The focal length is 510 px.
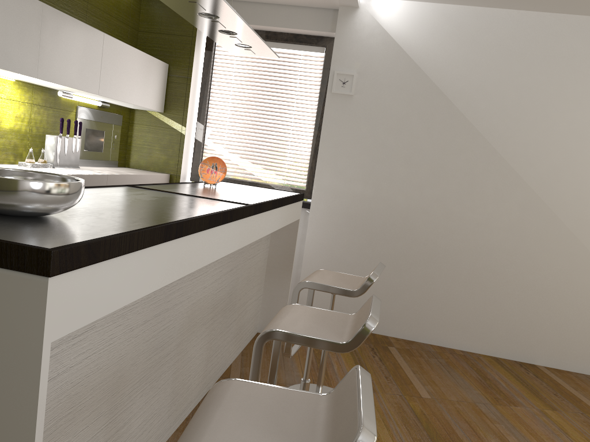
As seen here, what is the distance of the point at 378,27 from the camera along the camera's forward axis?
4150 millimetres

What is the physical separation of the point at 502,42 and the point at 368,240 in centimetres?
188

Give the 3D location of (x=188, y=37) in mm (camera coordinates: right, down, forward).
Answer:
(-953, -1642, 4558)

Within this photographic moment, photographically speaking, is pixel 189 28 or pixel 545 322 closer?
pixel 545 322

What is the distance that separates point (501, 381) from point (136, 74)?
3.63m

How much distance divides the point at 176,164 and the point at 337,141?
1.50 meters

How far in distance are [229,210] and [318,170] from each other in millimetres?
2367

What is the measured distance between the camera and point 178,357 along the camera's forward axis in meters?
2.36

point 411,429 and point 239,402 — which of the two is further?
point 411,429

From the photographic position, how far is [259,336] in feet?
6.26

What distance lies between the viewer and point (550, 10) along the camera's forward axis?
12.7 feet

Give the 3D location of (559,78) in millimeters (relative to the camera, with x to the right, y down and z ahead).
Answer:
(2037, -1100, 3940)

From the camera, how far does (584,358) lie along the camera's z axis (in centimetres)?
409

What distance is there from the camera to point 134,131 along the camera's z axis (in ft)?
15.5

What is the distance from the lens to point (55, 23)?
120 inches

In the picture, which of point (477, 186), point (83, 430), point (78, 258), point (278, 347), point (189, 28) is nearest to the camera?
point (78, 258)

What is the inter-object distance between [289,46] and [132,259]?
12.1 ft

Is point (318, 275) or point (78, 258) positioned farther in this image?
point (318, 275)

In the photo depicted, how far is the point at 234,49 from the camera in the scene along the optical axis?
10.2 feet

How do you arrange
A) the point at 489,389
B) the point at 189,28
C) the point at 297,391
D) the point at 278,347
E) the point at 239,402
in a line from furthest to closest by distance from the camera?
1. the point at 189,28
2. the point at 489,389
3. the point at 278,347
4. the point at 297,391
5. the point at 239,402

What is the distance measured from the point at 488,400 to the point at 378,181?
1.86 m

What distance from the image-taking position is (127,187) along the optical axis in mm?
2466

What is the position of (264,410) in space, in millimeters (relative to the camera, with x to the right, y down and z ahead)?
(-76, 476, 1281)
